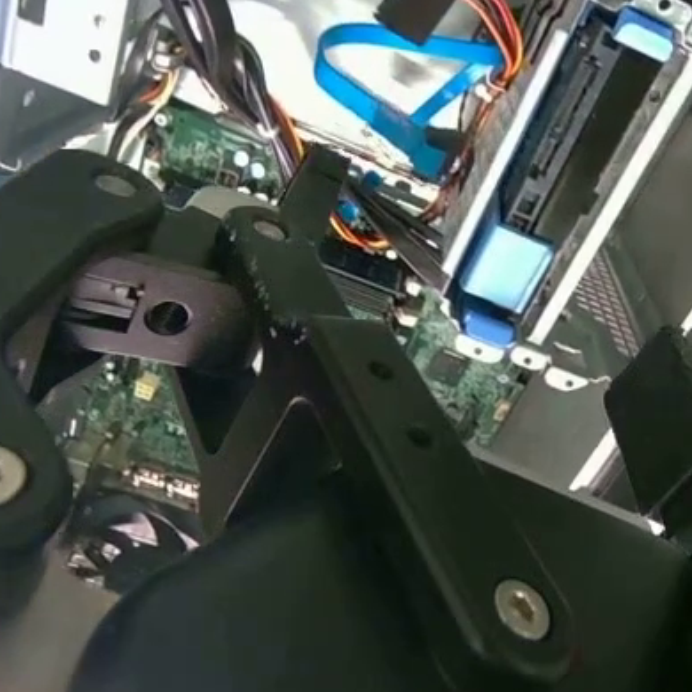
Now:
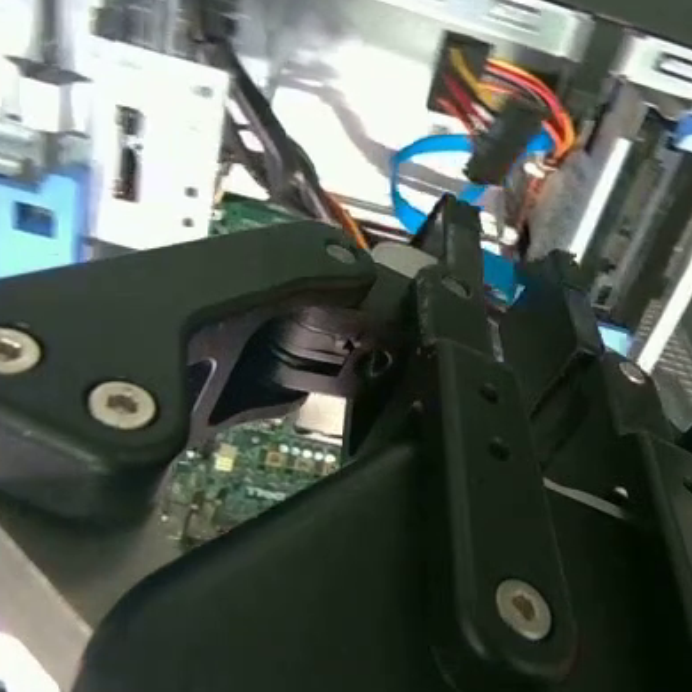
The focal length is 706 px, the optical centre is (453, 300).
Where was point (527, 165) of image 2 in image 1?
[478, 88]
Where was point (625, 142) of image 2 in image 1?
[563, 35]
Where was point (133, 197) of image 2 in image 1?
[38, 19]
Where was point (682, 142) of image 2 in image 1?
[618, 34]
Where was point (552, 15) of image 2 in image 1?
out of view
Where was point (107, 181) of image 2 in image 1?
out of view
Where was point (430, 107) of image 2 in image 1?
out of view
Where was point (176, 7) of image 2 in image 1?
out of view
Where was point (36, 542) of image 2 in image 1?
on the gripper
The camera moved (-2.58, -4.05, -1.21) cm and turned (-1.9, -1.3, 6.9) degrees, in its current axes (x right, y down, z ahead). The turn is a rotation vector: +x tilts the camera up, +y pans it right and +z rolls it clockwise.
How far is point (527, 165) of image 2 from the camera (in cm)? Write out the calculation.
Match in image 1: (478, 88)
Lens distortion: small
Corrected for the turn = (478, 88) rotated by (1.9, 1.3, -6.9) degrees = (467, 60)
Parallax in y = 60 - 165 = -105 px
Pixels from centre = 60 - 300 = -240 px
Depth = (focal length × move down - pixels from centre × move ahead) / parallax = (706 × (-4.05) - (-240) × (-1.21)) / (-105) = (-2859.3 - 290.4) / (-105) = -3149.7 / (-105) = 30.0 cm
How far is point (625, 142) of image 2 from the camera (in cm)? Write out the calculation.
Match in image 1: (563, 35)
Lens distortion: small
Corrected for the turn = (563, 35) rotated by (1.9, 1.3, -6.9) degrees = (546, -5)
Parallax in y = -5 - 142 = -147 px
Pixels from centre = -5 - 300 = -305 px
Depth = (focal length × move down - pixels from centre × move ahead) / parallax = (706 × (-4.05) - (-305) × (-1.21)) / (-147) = (-2859.3 - 369.05) / (-147) = -3228.35 / (-147) = 22.0 cm
